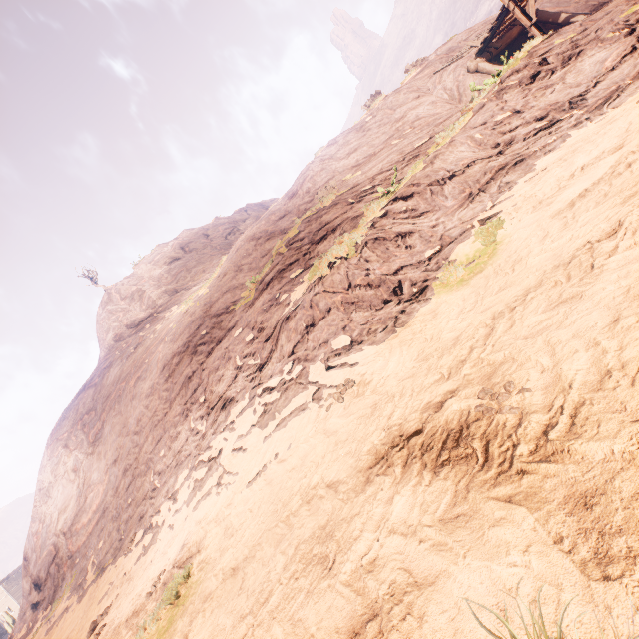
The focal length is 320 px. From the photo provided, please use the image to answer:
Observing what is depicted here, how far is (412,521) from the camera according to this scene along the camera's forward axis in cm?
205

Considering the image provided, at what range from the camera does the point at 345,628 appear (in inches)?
71.5

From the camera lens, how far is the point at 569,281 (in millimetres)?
2867

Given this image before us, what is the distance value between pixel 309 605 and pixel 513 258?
4.68 metres

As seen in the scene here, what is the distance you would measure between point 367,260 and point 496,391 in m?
5.21

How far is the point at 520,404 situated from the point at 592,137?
5900 millimetres

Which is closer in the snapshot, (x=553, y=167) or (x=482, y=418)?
(x=482, y=418)

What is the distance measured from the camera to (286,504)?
414 centimetres

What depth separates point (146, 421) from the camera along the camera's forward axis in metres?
14.9

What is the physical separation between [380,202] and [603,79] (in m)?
4.98

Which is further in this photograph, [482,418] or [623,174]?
[623,174]

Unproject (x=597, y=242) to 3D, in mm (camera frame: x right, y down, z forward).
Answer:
(2587, -720, 2973)

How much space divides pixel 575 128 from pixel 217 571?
9.59 m

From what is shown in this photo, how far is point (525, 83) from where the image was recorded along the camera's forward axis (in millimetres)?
7801

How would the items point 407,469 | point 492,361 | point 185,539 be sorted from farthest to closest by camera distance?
point 185,539, point 492,361, point 407,469

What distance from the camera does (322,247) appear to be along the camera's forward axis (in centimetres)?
1044

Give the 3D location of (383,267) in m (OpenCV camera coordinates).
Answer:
(1.40, -1.14, 6.96)

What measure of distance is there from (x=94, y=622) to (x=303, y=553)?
9275 mm

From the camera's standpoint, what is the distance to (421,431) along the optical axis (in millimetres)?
2877

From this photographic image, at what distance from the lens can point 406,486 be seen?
2.35 m

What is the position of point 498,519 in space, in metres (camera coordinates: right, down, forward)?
(0.87, 0.98, 1.56)

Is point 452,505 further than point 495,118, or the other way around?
point 495,118

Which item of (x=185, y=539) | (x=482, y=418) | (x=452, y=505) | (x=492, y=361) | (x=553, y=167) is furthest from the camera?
(x=185, y=539)
